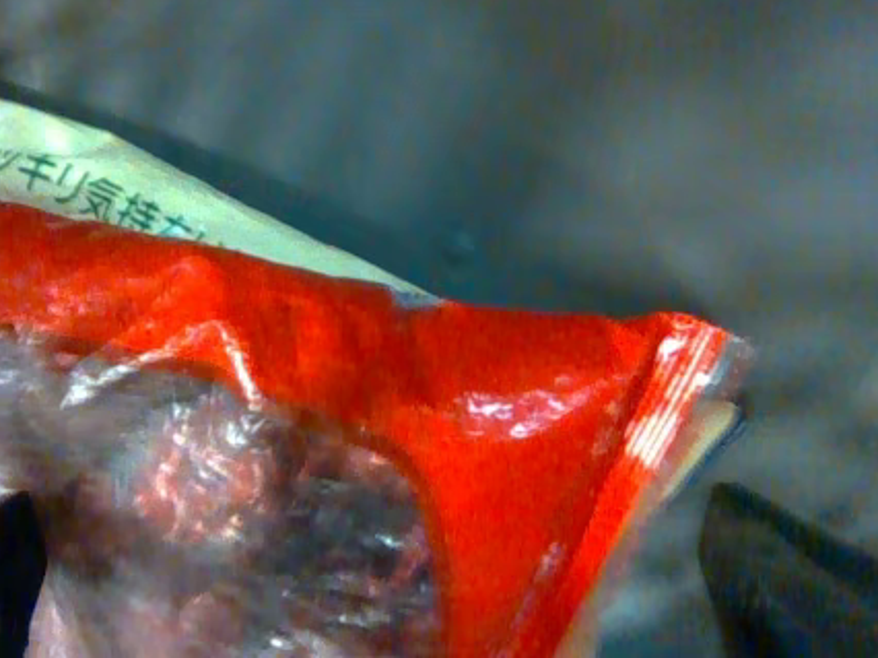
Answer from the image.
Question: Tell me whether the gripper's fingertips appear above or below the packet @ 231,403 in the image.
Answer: In the image, the gripper's fingertips are below the packet @ 231,403.

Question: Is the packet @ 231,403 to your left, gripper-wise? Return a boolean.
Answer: true

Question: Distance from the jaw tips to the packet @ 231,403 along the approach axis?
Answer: Looks like 6 millimeters.

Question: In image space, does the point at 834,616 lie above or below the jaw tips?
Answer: In the picture, the point at 834,616 is below the jaw tips.

